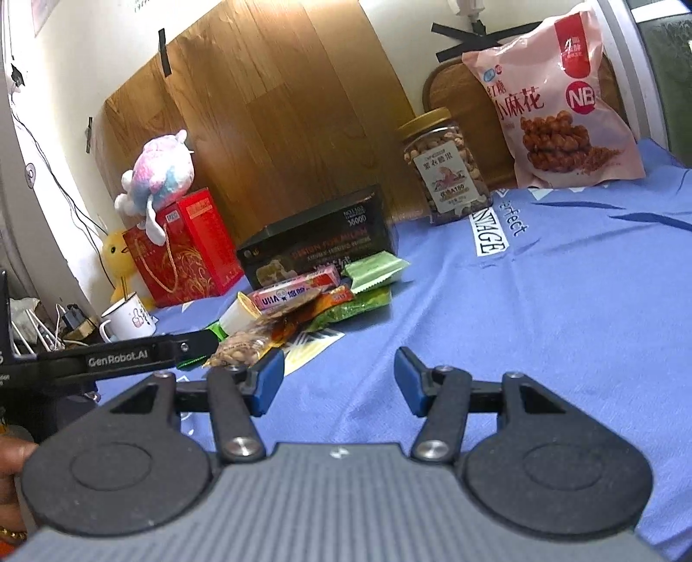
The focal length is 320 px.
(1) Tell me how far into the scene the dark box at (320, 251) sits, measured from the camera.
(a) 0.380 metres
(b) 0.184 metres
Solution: a
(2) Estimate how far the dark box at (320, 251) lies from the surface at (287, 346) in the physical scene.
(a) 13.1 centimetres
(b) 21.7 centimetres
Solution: a
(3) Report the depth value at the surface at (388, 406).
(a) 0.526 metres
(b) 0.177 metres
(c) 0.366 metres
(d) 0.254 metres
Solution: b
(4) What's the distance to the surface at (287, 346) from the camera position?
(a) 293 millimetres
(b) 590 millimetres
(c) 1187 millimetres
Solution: a
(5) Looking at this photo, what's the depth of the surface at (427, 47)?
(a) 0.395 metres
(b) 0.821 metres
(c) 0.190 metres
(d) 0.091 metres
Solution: a
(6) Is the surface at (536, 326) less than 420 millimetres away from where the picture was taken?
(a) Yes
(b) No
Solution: a
